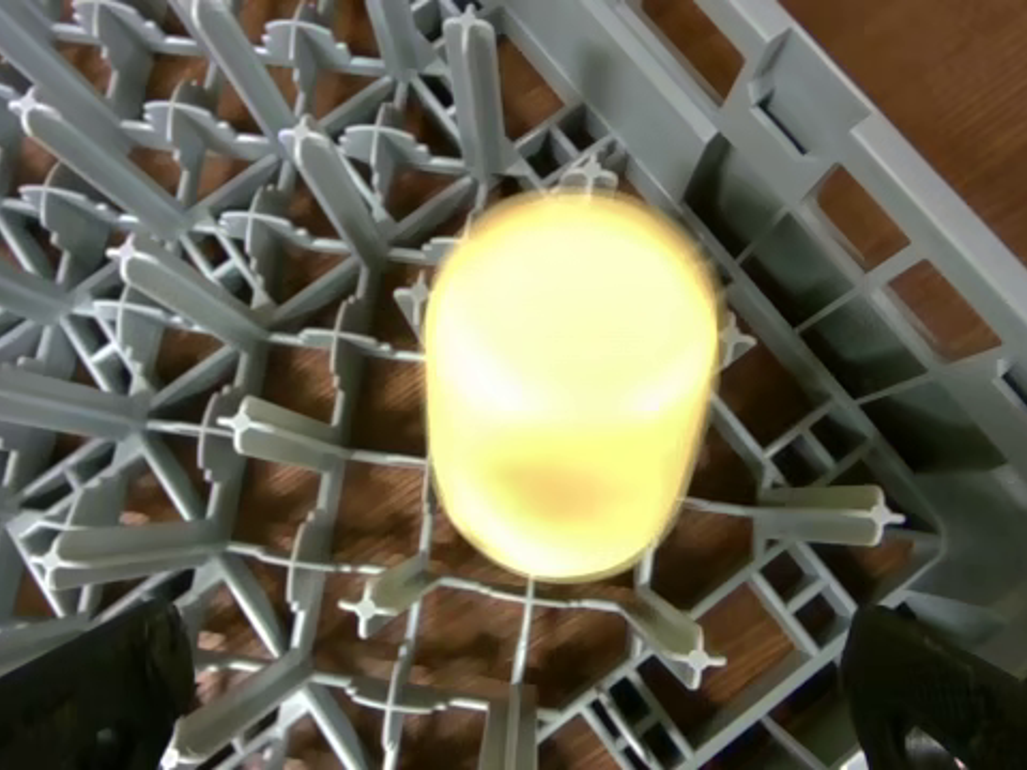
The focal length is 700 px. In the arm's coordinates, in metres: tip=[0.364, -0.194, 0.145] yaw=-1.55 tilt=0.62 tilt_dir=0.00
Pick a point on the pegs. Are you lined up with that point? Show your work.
Pegs: at (191, 291)
Spot straight below the gripper: (512, 567)
Gap right in the picture ≈ -0.092 m
Gap up in the picture ≈ 0.079 m
Picture right, in the arm's axes = (cos(yaw), sin(yaw)) = (cos(-1.55), sin(-1.55)) = (0.021, -1.000)
Picture up, in the arm's axes = (-sin(yaw), cos(yaw)) = (1.000, 0.021)
Move = gap right · picture right + gap up · picture up = -0.092 · (0.021, -1.000) + 0.079 · (1.000, 0.021) = (0.077, 0.094) m
New position = tip + move = (0.364, -0.194) + (0.077, 0.094) = (0.441, -0.100) m
Length of the move = √(0.077² + 0.094²) = 0.122 m
Lined up (within 0.02 m)? 0.122 ≥ 0.02, so no
